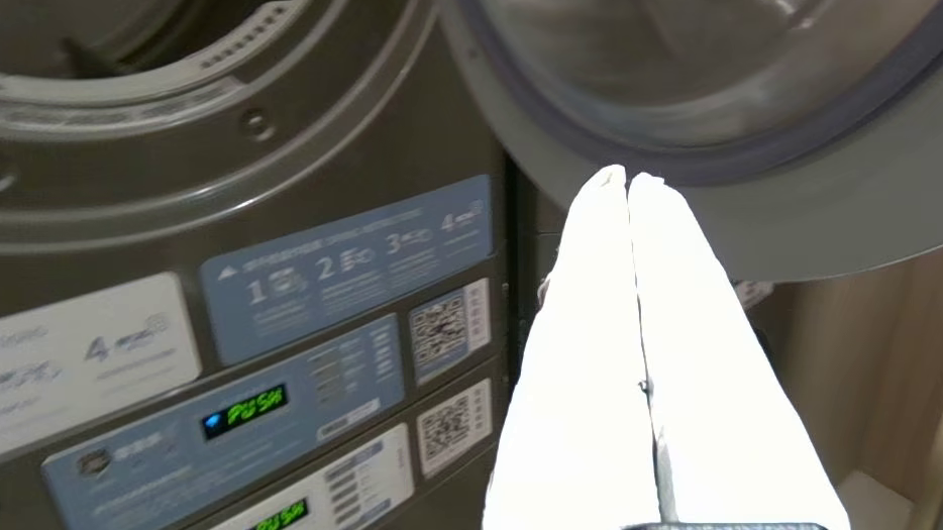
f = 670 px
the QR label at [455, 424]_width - 0.101 meters
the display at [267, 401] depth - 0.565 meters
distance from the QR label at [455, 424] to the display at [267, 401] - 0.249 meters
